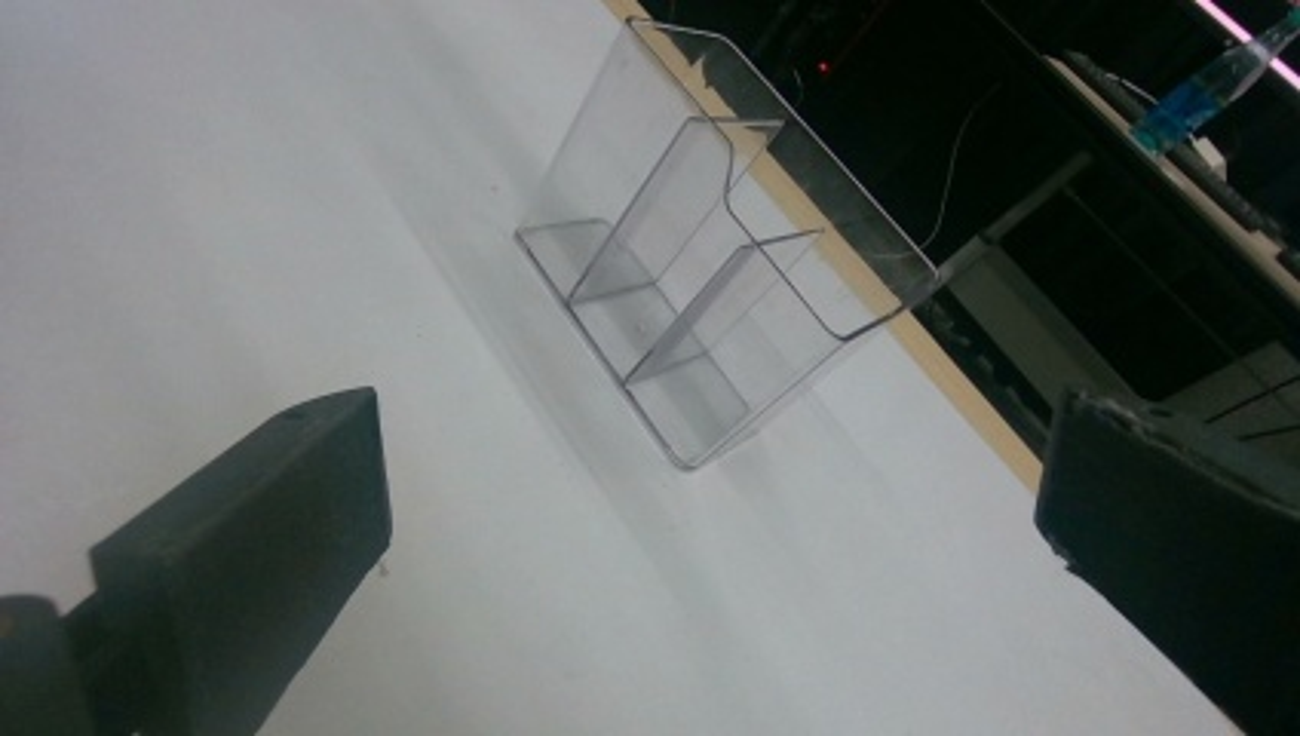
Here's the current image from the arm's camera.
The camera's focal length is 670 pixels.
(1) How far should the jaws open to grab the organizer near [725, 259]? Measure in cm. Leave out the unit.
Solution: 11.5
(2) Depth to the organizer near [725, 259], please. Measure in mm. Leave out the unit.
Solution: 213
